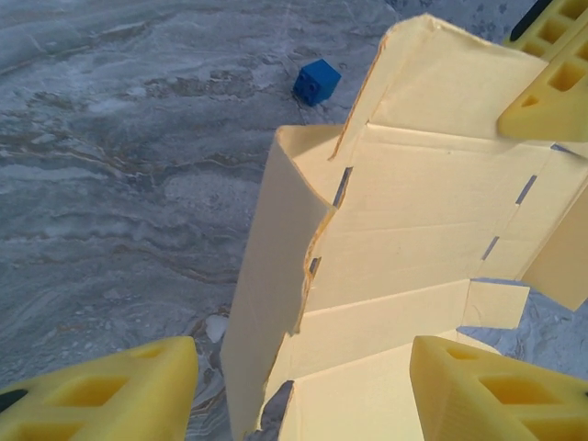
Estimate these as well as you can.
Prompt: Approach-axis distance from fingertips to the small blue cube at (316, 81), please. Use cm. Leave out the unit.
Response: 34.9

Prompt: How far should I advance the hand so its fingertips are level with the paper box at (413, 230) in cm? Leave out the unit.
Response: 9.7

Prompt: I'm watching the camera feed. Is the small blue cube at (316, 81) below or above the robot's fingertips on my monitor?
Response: above

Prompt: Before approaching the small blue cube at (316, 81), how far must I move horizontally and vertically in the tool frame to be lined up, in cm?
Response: 1.4 right; 4.0 up

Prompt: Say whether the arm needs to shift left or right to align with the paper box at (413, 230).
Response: right

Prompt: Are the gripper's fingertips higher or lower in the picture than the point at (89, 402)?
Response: higher

